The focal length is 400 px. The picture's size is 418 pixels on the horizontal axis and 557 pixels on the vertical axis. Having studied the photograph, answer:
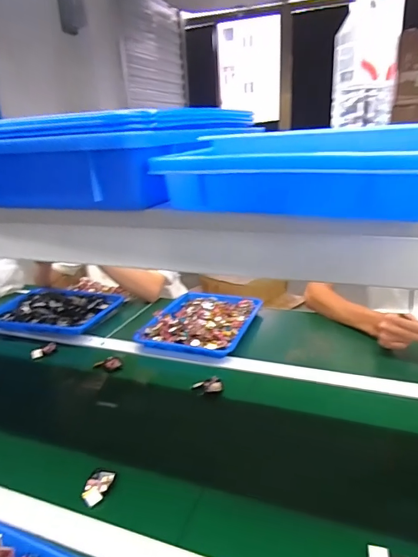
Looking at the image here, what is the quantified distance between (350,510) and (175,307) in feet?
2.661

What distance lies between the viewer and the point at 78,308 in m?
1.061

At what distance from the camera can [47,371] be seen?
1.254 m

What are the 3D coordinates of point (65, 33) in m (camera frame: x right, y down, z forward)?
(-0.843, -1.442, 2.358)

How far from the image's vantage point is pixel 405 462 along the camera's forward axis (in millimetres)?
1167

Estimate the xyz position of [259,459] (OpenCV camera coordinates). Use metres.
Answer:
(0.169, 0.609, 1.349)

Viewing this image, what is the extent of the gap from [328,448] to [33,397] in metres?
0.959

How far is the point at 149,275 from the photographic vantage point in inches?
45.51

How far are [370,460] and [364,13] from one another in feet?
3.882

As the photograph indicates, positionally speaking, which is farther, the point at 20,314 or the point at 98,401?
the point at 98,401

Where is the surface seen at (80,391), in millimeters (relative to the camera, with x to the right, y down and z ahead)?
(-407, 358, 1267)

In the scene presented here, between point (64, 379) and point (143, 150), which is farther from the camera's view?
point (64, 379)

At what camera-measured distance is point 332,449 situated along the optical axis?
127.4 cm

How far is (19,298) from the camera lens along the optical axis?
45.51 inches

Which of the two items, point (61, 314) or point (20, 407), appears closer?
point (61, 314)

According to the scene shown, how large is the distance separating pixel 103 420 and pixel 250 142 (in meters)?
1.211

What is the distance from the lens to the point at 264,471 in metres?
1.334

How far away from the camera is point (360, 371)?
0.873 metres

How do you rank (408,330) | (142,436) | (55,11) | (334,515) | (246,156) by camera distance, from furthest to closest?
(55,11), (142,436), (334,515), (408,330), (246,156)

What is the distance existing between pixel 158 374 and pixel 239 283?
1260 millimetres

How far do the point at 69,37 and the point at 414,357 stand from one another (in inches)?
100.38

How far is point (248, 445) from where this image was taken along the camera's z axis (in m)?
1.367

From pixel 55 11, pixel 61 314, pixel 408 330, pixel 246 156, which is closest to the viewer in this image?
pixel 246 156
